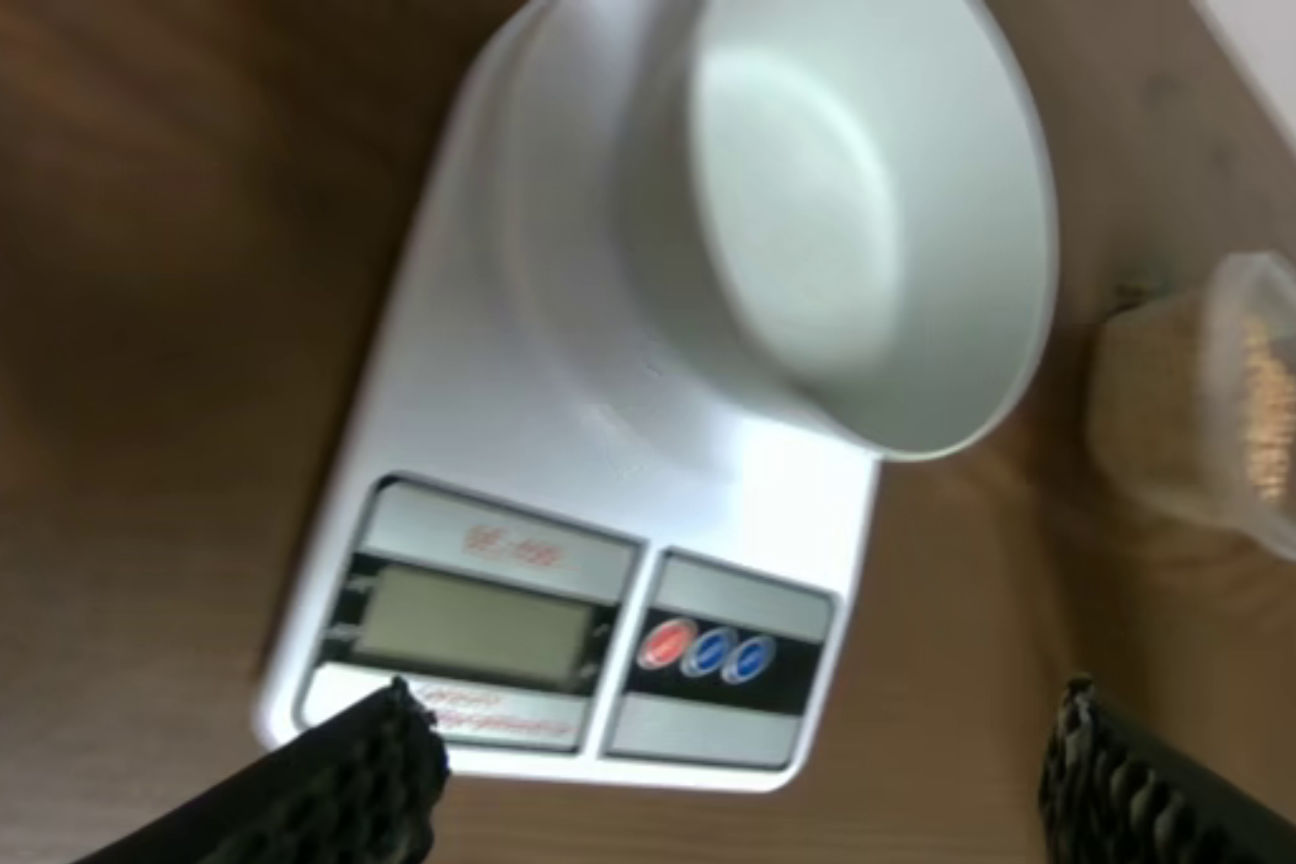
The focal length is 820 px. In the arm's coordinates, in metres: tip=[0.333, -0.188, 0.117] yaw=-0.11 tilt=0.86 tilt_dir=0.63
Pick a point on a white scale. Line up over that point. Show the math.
White scale: at (582, 564)
Where the gripper would land: (417, 639)
Offset right in the picture ~ 0.039 m
Offset up in the picture ~ 0.015 m
Picture right, in the arm's axes = (cos(yaw), sin(yaw)) = (cos(-0.11), sin(-0.11)) = (0.994, -0.110)
Picture up, in the arm's axes = (-sin(yaw), cos(yaw)) = (0.110, 0.994)
Move = offset right * picture right + offset up * picture up = 0.039 * (0.994, -0.110) + 0.015 * (0.110, 0.994) = (0.040, 0.011) m
Target = tip + move = (0.333, -0.188) + (0.040, 0.011) = (0.373, -0.177) m
Distance to move = sqrt(0.040**2 + 0.011**2) = 0.041 m
Lined up already (within 0.02 m)? 0.041 >= 0.02, so no
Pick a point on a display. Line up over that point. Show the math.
Display: at (448, 620)
Where the gripper would land: (417, 639)
Offset right in the picture ~ 0.007 m
Offset up in the picture ~ 0.004 m
Picture right, in the arm's axes = (cos(yaw), sin(yaw)) = (cos(-0.11), sin(-0.11)) = (0.994, -0.110)
Picture up, in the arm's axes = (-sin(yaw), cos(yaw)) = (0.110, 0.994)
Move = offset right * picture right + offset up * picture up = 0.007 * (0.994, -0.110) + 0.004 * (0.110, 0.994) = (0.007, 0.003) m
Target = tip + move = (0.333, -0.188) + (0.007, 0.003) = (0.340, -0.185) m
Distance to move = sqrt(0.007**2 + 0.003**2) = 0.008 m
Lined up already (within 0.02 m)? 0.008 < 0.02, so yes
